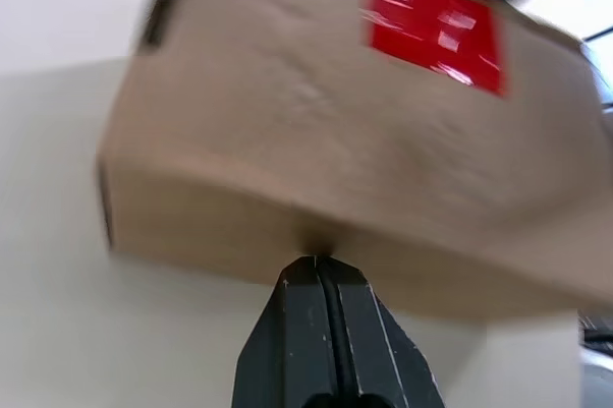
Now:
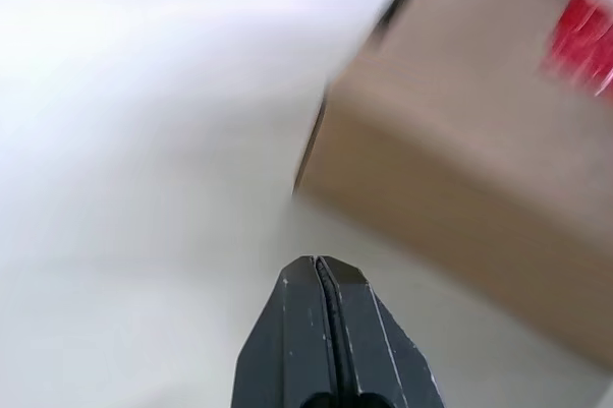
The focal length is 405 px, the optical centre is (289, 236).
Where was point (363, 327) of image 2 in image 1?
on the gripper
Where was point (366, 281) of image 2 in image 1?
on the gripper
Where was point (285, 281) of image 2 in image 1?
on the gripper
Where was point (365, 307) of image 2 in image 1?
on the gripper
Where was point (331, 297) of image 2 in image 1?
on the gripper
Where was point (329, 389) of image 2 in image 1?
on the gripper
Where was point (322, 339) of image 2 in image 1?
on the gripper
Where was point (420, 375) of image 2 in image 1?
on the gripper
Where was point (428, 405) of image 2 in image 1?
on the gripper
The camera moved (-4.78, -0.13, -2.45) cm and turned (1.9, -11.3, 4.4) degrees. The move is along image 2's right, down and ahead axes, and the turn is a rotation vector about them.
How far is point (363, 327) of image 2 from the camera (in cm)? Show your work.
Same point in image 1: it moves with the camera, so can't triangulate
Estimated depth ≈ 6.4 cm
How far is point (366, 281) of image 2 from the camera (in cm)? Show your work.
Same point in image 1: it moves with the camera, so can't triangulate
Estimated depth ≈ 7.4 cm
